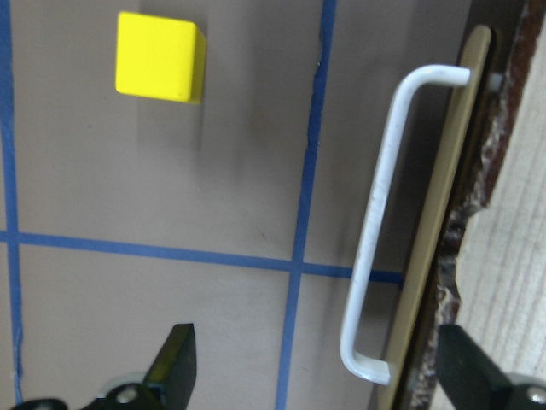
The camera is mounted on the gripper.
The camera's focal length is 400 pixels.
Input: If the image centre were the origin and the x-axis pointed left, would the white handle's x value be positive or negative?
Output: Negative
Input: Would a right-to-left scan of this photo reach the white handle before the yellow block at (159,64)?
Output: Yes
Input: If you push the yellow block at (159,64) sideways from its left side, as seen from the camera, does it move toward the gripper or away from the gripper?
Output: Toward the gripper
